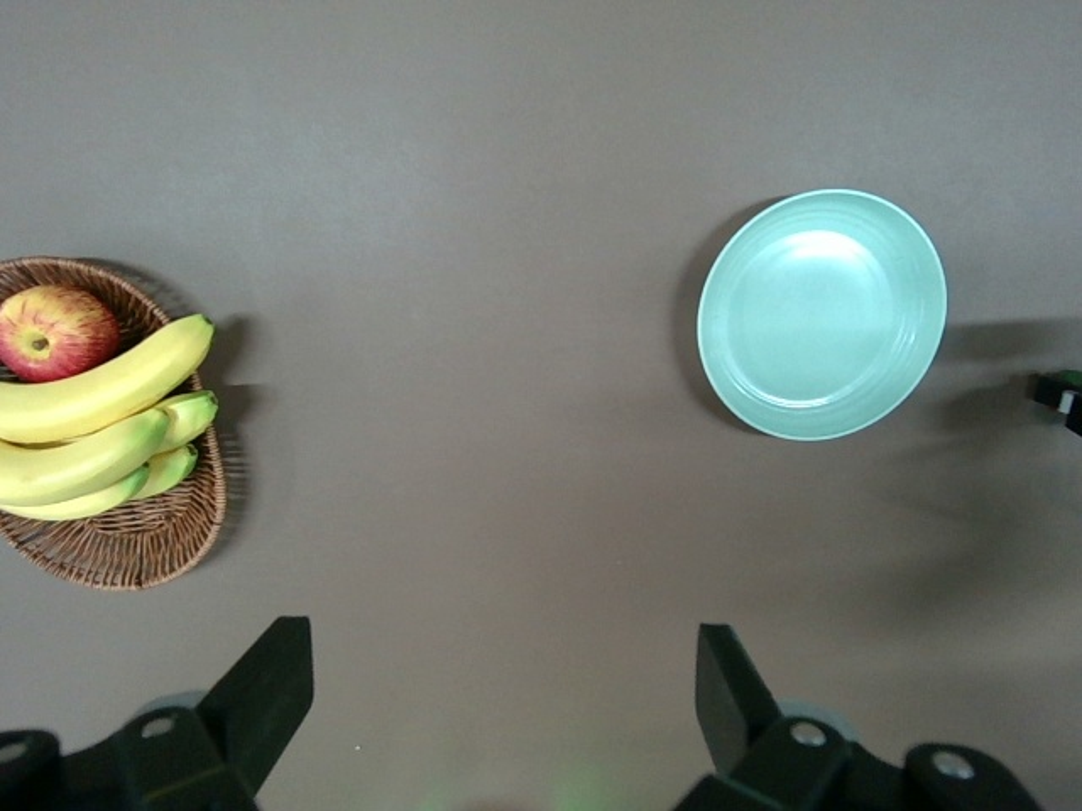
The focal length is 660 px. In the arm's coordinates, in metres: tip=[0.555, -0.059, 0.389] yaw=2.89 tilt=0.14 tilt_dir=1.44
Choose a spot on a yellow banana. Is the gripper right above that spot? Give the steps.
Yellow banana: pixel (73, 406)
Where the gripper would land: (525, 379)
Gap right in the picture ~ -0.316 m
Gap up in the picture ~ 0.003 m
Picture right, in the arm's axes = (cos(yaw), sin(yaw)) = (cos(2.89), sin(2.89)) = (-0.969, 0.249)
Picture up, in the arm's axes = (-sin(yaw), cos(yaw)) = (-0.249, -0.969)
Move = gap right * picture right + gap up * picture up = -0.316 * (-0.969, 0.249) + 0.003 * (-0.249, -0.969) = (0.305, -0.082) m
Goal = tip + move = (0.555, -0.059) + (0.305, -0.082) = (0.860, -0.141) m
Length of the move = sqrt(0.305**2 + (-0.082)**2) = 0.316 m
Lined up (within 0.02 m)? 0.316 >= 0.02, so no
